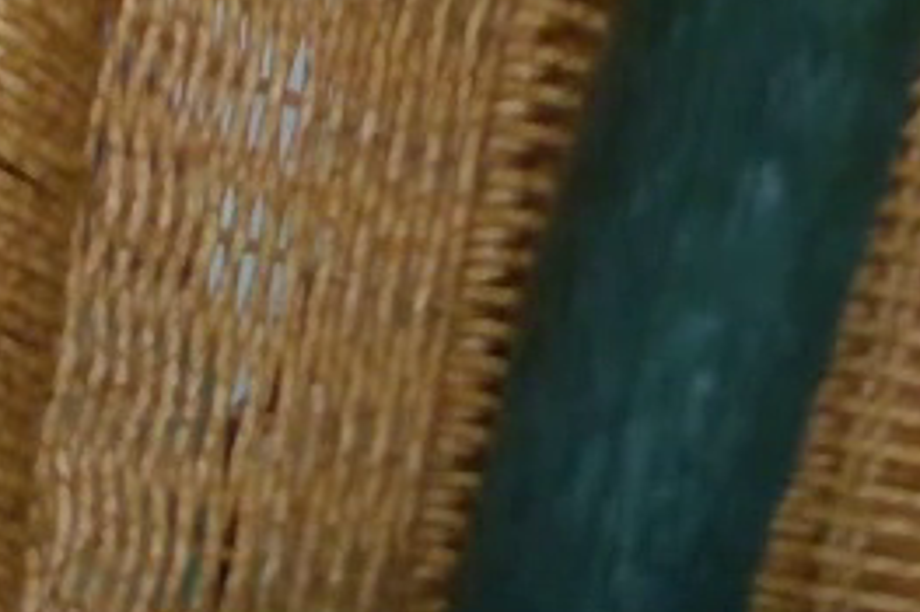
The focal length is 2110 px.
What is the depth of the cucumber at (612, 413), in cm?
24.9
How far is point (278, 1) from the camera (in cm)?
28.6
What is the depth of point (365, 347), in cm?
29.7
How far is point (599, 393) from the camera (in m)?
0.245
